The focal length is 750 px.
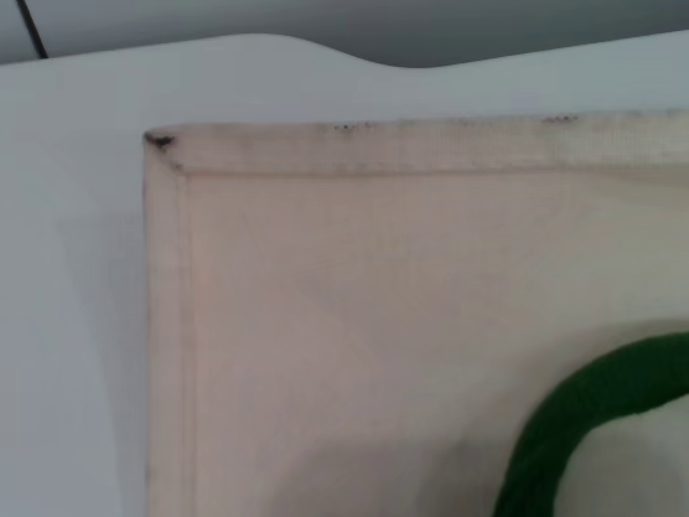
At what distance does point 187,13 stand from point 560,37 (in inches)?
6.19

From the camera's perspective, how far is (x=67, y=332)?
0.239 metres

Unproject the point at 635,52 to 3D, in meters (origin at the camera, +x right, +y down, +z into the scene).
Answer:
(0.108, -0.077, 0.286)

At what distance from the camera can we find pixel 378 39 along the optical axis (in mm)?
309

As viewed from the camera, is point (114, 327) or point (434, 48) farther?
point (434, 48)

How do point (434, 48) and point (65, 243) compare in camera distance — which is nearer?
point (65, 243)

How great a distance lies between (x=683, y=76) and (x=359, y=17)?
0.401 ft

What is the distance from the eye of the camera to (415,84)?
27.3cm

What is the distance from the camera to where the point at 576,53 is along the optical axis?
0.283m

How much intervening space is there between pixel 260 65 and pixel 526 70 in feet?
0.316

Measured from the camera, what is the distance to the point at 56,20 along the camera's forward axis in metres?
0.267

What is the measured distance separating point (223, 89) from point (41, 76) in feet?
0.211

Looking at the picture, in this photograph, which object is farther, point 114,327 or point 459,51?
point 459,51

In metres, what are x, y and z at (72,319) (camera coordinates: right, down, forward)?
(-0.086, 0.019, 0.240)

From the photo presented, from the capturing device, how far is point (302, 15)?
0.289 m

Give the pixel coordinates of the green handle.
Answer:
(578, 430)

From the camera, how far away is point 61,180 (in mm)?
257

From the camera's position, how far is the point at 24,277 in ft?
0.799
